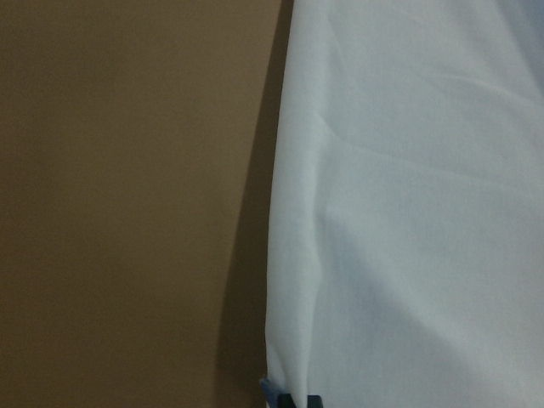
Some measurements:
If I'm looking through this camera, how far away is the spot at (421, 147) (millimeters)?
208
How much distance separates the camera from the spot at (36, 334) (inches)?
6.1
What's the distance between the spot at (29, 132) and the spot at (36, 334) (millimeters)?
83
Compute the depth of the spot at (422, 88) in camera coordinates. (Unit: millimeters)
214
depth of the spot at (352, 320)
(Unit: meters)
0.184
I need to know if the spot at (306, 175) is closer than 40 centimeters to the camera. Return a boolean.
true
